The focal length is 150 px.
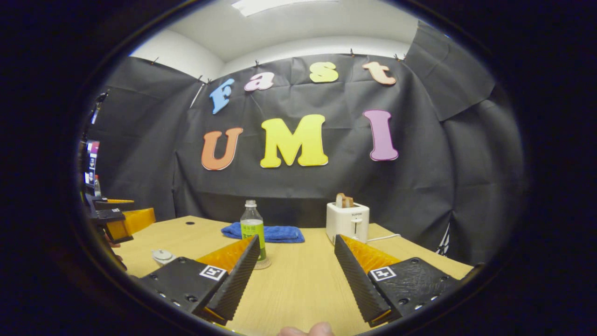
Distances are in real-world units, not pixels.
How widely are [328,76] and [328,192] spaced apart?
0.860 metres

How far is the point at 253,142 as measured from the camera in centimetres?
82.6

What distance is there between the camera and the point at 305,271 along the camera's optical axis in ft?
1.035

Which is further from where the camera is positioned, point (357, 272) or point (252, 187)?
point (252, 187)

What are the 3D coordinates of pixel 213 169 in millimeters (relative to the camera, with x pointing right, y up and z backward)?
(-556, 19, -851)

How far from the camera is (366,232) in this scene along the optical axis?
43.0 cm

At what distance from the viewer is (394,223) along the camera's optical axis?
58.9cm

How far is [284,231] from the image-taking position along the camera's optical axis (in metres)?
0.601

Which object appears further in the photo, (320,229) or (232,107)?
(232,107)

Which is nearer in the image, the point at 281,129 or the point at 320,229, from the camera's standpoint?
the point at 320,229

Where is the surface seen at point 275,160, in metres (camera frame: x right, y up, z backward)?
(-0.126, 0.065, -0.767)

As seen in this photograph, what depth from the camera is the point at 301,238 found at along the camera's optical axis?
543mm

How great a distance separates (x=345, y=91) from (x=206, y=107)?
1.140m

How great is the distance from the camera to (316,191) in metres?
0.696

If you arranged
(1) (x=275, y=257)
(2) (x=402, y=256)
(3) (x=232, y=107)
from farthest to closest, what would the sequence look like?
(3) (x=232, y=107) > (1) (x=275, y=257) > (2) (x=402, y=256)

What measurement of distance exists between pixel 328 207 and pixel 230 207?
55.0cm

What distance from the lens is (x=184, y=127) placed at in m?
1.008

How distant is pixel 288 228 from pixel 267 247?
171 millimetres

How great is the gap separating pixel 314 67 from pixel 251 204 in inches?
43.78

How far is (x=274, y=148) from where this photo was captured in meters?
0.782

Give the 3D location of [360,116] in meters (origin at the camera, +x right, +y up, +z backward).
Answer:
(0.317, 0.328, -0.688)

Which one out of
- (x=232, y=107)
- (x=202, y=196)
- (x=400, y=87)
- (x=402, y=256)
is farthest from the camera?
(x=232, y=107)

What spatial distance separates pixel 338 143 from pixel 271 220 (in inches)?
21.93
